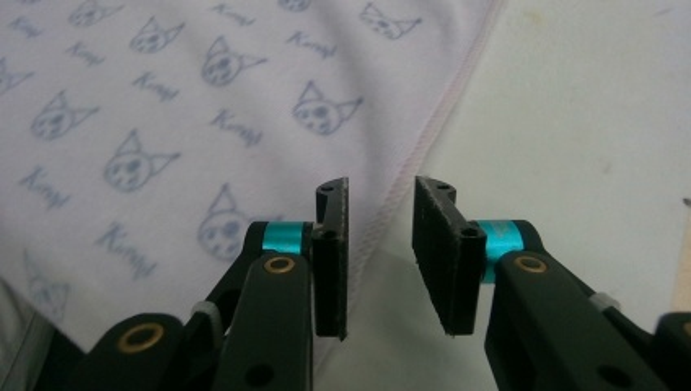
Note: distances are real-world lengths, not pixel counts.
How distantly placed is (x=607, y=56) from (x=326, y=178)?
13.1cm

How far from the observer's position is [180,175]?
12.3cm

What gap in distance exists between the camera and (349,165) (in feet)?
0.387

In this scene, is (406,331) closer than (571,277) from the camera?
No

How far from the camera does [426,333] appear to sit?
0.102 meters

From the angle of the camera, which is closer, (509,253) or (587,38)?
(509,253)

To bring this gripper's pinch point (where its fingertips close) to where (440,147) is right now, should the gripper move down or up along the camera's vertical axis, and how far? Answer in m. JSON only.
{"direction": "up", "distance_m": 0.024}

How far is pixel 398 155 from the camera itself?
129mm

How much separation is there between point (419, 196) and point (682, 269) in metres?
0.083

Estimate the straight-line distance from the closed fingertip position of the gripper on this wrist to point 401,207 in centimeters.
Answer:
1.4

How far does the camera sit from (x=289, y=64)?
0.157 metres

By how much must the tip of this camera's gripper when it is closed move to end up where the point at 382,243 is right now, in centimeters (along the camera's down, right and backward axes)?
(0.9, 0.3, -0.4)

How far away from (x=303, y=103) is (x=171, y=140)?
0.052 metres

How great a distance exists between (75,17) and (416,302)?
0.747 feet

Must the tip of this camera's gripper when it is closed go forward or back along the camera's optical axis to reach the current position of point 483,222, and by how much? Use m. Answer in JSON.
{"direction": "back", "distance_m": 0.033}

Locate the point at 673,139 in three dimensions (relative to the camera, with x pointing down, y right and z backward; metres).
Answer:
(-0.020, 0.117, -0.126)

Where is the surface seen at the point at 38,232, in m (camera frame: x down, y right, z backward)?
(0.012, -0.097, -0.112)

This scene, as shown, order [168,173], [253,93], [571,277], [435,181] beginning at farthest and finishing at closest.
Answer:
[253,93], [168,173], [435,181], [571,277]

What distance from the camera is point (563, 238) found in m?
0.112

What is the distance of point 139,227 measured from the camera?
11.0cm

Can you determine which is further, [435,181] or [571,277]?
[435,181]

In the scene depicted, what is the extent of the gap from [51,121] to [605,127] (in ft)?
0.730

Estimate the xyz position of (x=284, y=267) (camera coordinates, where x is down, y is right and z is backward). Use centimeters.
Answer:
(1.4, -1.2, -6.8)

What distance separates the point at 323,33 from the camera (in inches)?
6.52

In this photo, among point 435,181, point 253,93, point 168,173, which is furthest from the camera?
point 253,93

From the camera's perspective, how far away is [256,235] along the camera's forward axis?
3.07 inches

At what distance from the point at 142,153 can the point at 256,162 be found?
0.046m
